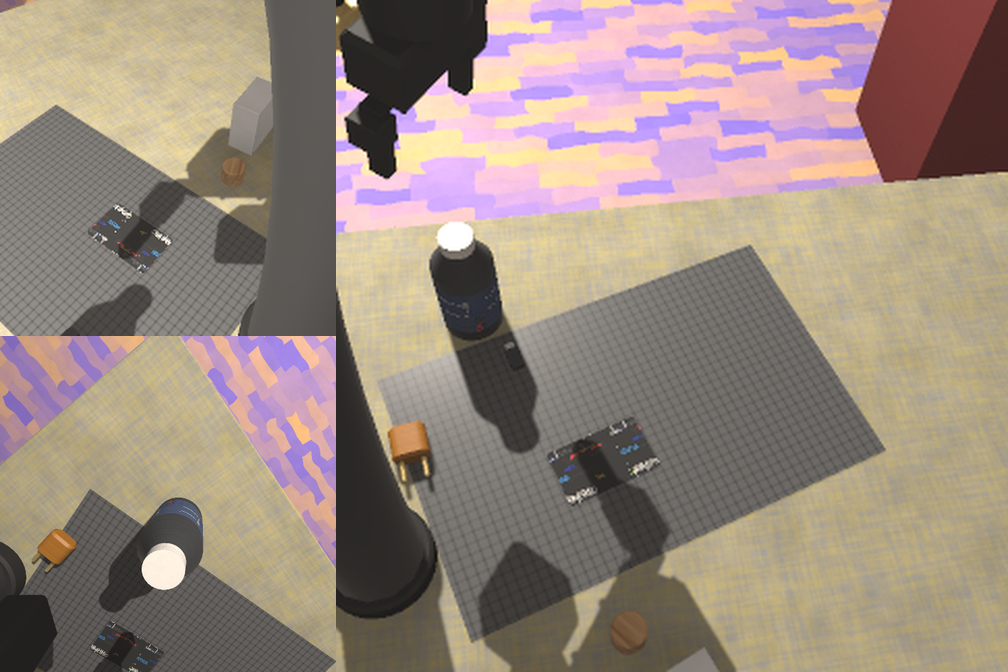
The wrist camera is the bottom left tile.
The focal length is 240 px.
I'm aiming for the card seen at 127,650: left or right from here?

left

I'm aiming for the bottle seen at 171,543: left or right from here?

left

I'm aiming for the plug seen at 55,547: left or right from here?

left

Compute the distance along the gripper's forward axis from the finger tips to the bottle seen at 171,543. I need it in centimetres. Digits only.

10

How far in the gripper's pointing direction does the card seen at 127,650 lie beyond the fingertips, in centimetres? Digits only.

18

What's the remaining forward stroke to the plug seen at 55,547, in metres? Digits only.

0.18

